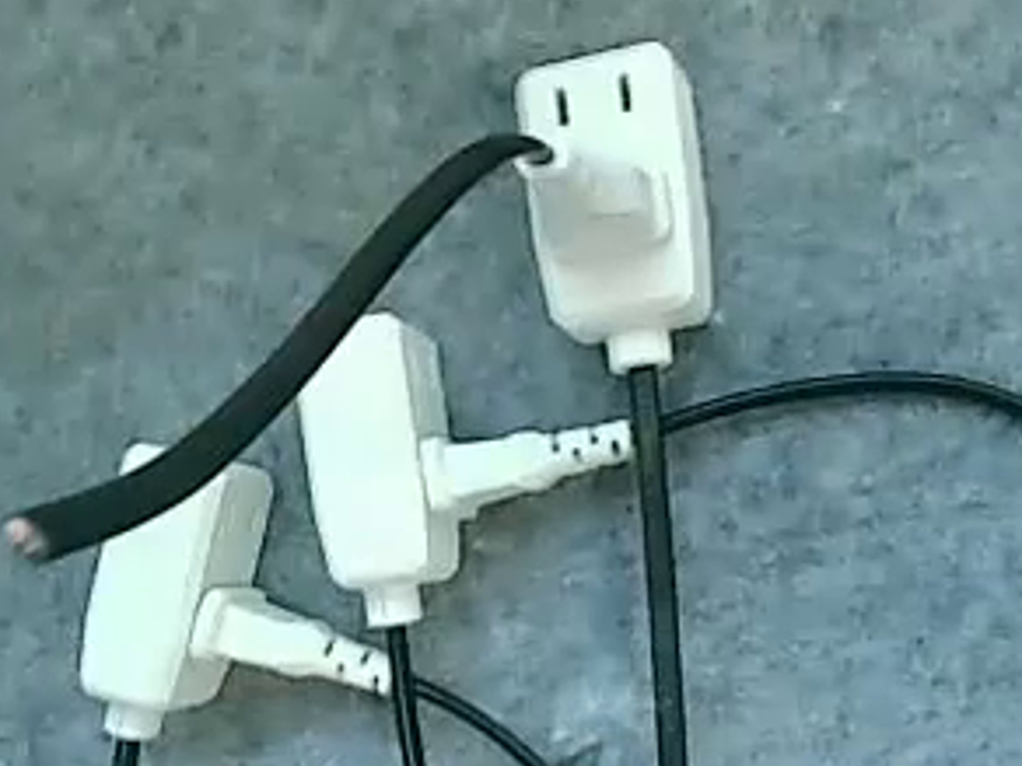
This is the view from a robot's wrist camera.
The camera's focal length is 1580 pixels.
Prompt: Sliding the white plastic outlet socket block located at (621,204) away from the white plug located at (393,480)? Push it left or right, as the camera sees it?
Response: Right

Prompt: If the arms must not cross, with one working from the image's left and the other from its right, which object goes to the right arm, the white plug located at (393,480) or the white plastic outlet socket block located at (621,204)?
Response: The white plastic outlet socket block

